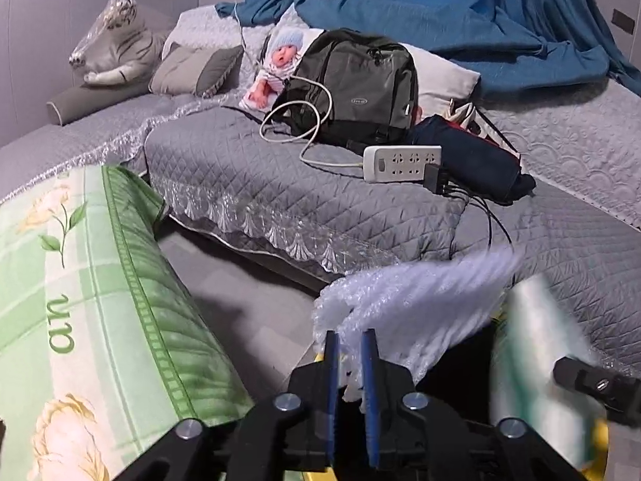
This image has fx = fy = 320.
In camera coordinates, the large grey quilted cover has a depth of 0.705 m.
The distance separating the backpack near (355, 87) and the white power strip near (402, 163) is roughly 0.347 m.
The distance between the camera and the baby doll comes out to 1.000 m.
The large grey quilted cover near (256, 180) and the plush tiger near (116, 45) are 1.434 m apart.
